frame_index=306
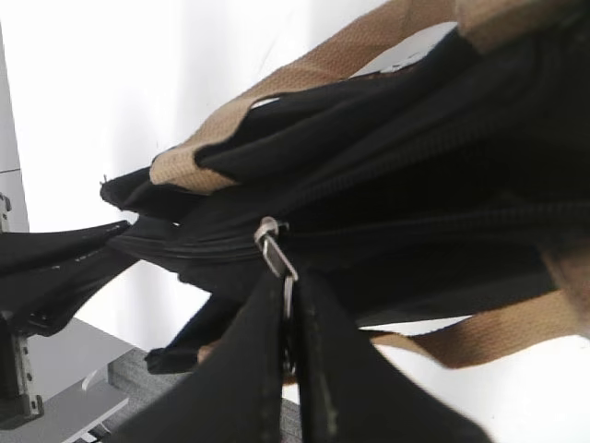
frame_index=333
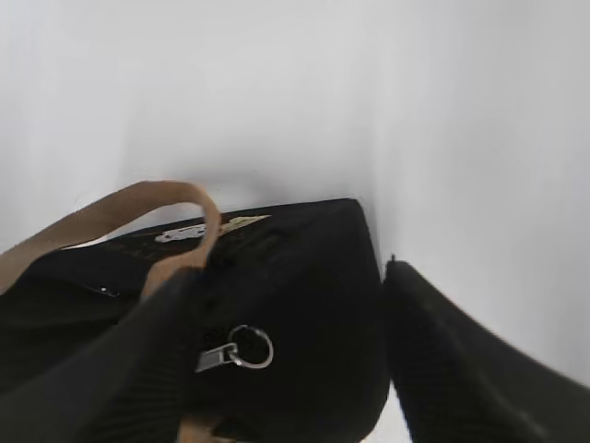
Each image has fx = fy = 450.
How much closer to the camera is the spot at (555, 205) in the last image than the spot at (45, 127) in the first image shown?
21.1 centimetres
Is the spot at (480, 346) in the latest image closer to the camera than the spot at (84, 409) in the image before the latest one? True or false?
true
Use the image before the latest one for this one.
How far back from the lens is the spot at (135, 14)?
41.4 centimetres
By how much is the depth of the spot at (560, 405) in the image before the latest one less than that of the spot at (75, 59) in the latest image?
10.3 centimetres
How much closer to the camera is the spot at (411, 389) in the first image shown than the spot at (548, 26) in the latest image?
25.5 centimetres
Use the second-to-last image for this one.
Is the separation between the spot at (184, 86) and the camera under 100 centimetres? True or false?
true
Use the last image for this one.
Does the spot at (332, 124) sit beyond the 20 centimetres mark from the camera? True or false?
true
